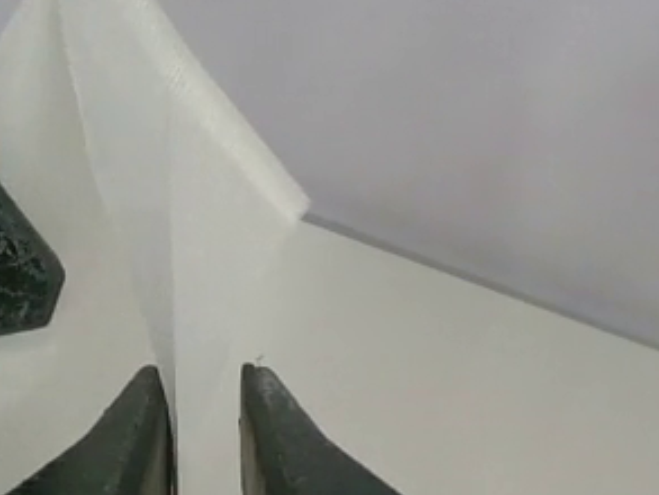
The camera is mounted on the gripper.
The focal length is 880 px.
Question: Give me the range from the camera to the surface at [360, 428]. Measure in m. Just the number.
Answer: 0.580

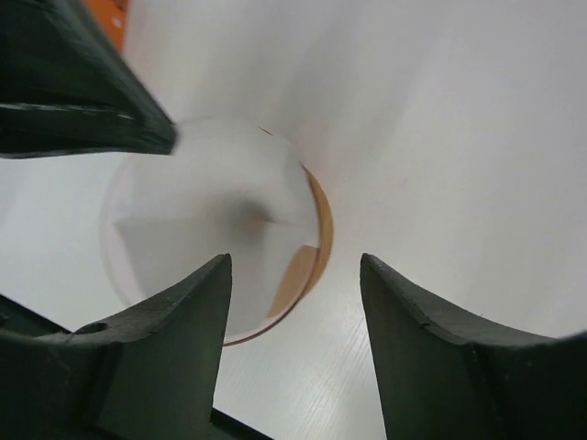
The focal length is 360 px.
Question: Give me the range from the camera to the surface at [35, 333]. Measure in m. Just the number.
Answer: 0.392

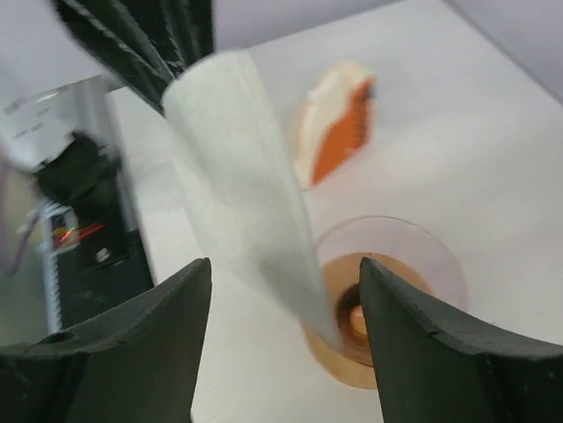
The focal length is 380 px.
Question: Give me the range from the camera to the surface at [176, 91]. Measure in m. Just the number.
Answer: 0.118

